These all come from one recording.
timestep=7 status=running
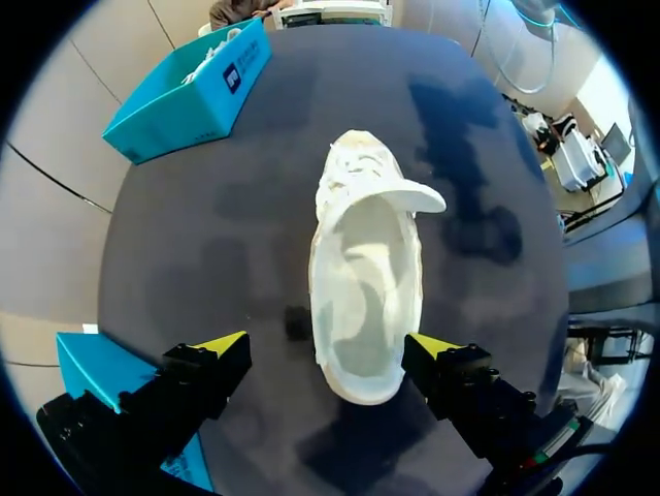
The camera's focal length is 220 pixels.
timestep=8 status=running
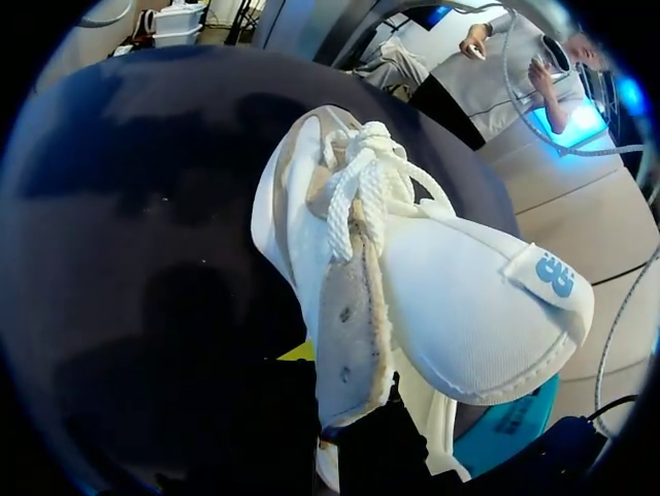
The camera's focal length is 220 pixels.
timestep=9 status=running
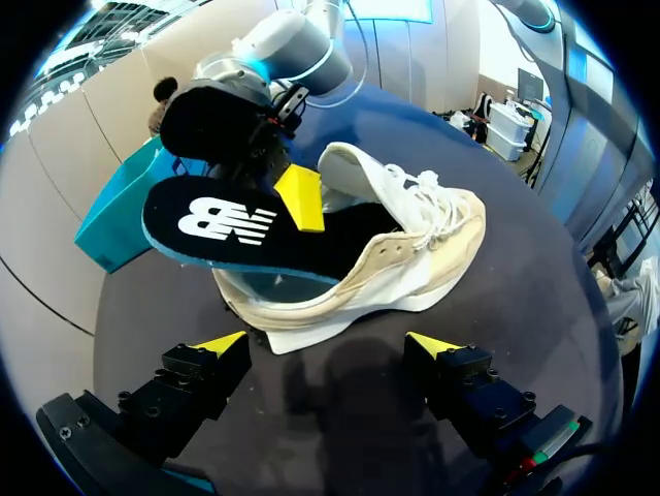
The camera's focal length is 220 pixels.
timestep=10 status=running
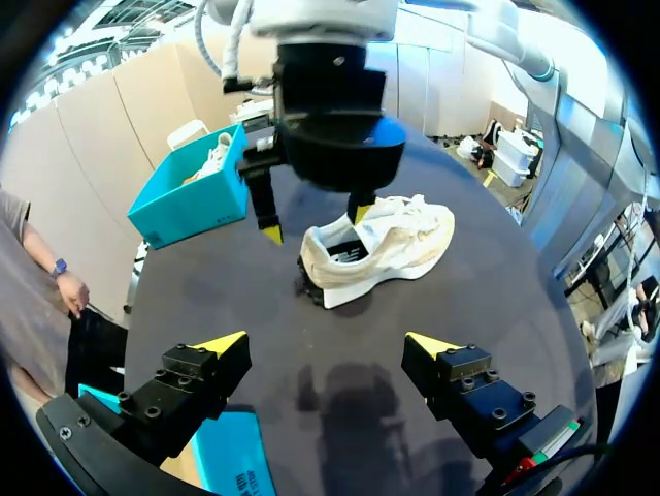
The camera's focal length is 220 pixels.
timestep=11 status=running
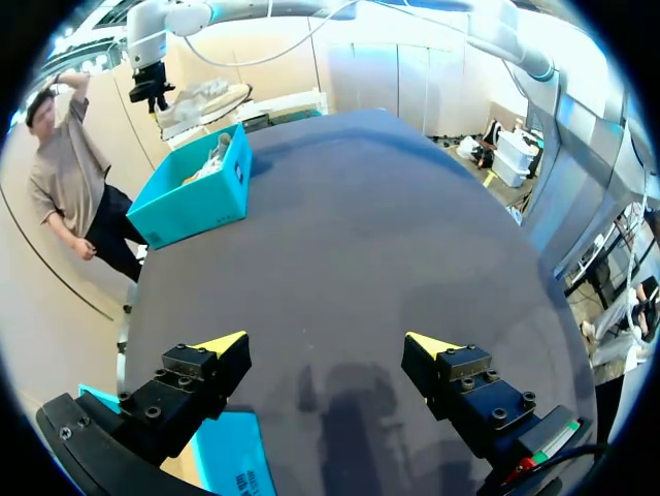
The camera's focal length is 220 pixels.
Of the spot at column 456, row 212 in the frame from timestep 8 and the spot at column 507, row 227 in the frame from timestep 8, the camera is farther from the spot at column 507, row 227 in the frame from timestep 8.
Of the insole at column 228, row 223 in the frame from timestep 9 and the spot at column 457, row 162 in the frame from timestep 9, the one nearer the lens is the insole at column 228, row 223 in the frame from timestep 9.
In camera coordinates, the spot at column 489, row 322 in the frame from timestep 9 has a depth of 18.0 cm.
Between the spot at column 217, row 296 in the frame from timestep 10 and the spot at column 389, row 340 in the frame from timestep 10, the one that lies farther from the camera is the spot at column 217, row 296 in the frame from timestep 10.
